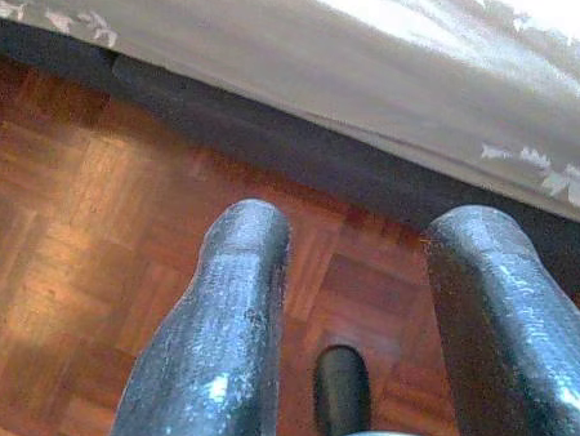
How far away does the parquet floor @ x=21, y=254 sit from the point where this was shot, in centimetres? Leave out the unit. 75.5
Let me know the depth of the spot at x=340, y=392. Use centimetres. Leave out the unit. 64.2
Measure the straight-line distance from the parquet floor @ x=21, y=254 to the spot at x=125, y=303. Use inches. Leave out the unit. 6.6
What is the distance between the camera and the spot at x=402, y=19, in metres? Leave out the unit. 0.321
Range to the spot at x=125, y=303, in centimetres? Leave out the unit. 73.8
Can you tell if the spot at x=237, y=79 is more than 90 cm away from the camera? No
